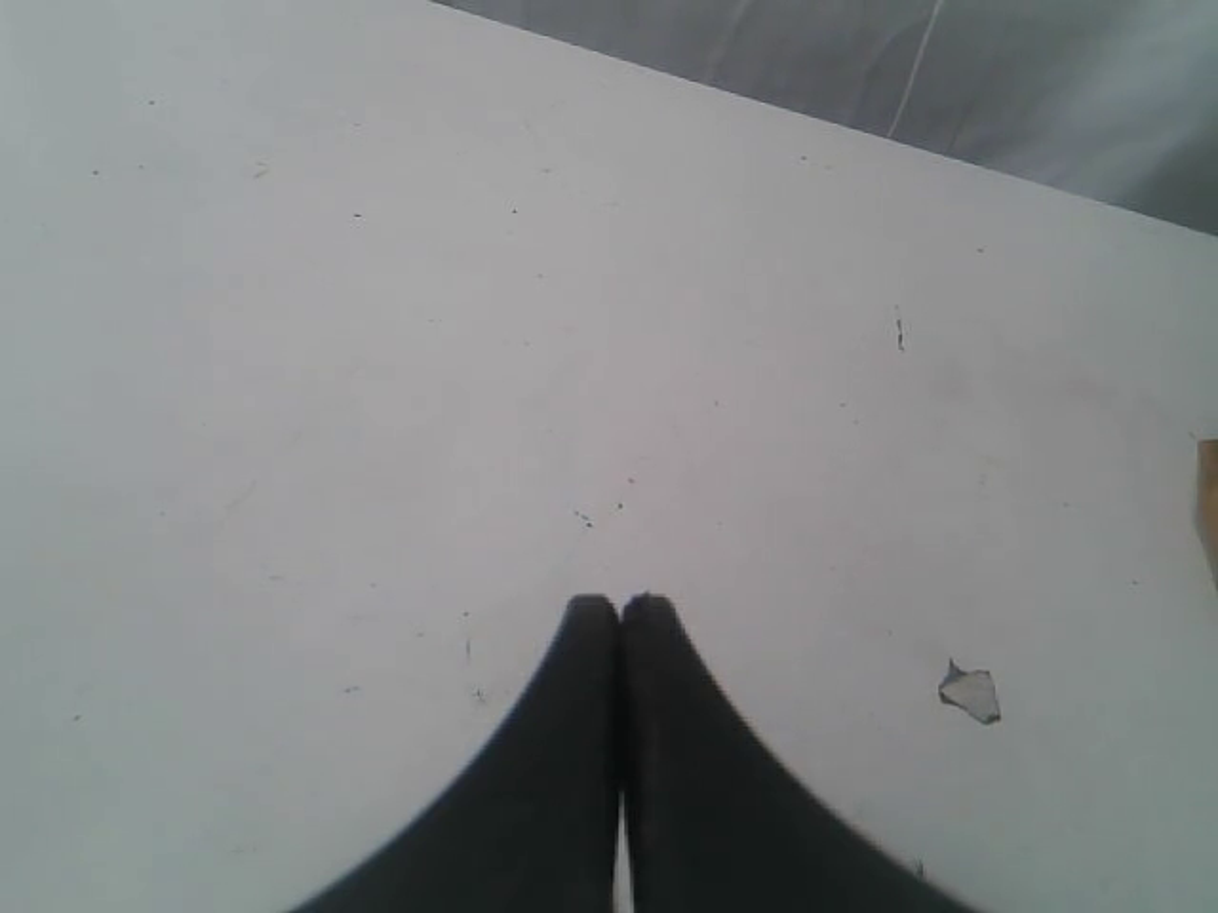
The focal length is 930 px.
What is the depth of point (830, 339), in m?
0.44
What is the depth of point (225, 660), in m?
0.25
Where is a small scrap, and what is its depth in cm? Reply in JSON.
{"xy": [971, 693], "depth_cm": 30.1}
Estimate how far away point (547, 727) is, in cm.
8.4
